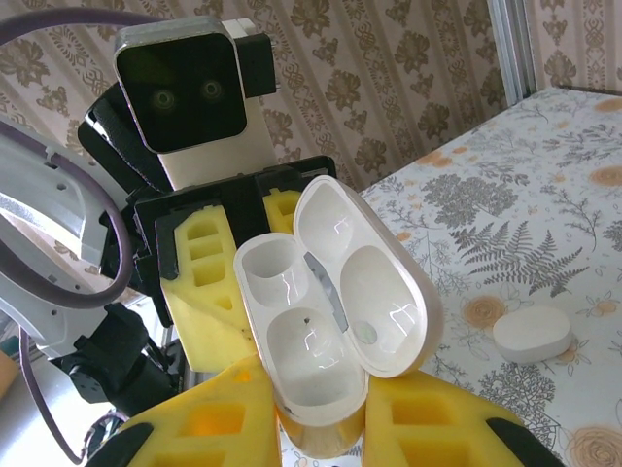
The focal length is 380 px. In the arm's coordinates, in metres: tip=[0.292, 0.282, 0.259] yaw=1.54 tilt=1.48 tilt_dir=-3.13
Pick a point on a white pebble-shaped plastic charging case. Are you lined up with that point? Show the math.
White pebble-shaped plastic charging case: pixel (344, 308)
Going straight down, the gripper lands at: (318, 377)
Offset right in the image ~ 0.014 m
Offset up in the image ~ 0.000 m
Image right, in the arm's axes = (cos(yaw), sin(yaw)) = (cos(1.54), sin(1.54)) = (0.031, 1.000)
Image up, in the arm's axes = (-sin(yaw), cos(yaw)) = (-1.000, 0.031)
Move = offset right * image right + offset up * image up = 0.014 * (0.031, 1.000) + 0.000 * (-1.000, 0.031) = (0.000, 0.014) m
New position = tip + move = (0.292, 0.282) + (0.000, 0.014) = (0.292, 0.296) m
Distance to move = sqrt(0.000**2 + 0.014**2) = 0.014 m
Lined up (within 0.02 m)? 0.014 < 0.02, so yes
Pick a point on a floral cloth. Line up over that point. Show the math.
Floral cloth: pixel (508, 214)
Going straight down, the gripper lands at: (318, 377)
Offset right in the image ~ 0.162 m
Offset up in the image ~ 0.348 m
Image right, in the arm's axes = (cos(yaw), sin(yaw)) = (cos(1.54), sin(1.54)) = (0.031, 1.000)
Image up, in the arm's axes = (-sin(yaw), cos(yaw)) = (-1.000, 0.031)
Move = offset right * image right + offset up * image up = 0.162 * (0.031, 1.000) + 0.348 * (-1.000, 0.031) = (-0.343, 0.173) m
New position = tip + move = (0.292, 0.282) + (-0.343, 0.173) = (-0.051, 0.455) m
Distance to move = sqrt((-0.343)**2 + 0.173**2) = 0.384 m
Already lined up (within 0.02 m)? 0.384 >= 0.02, so no
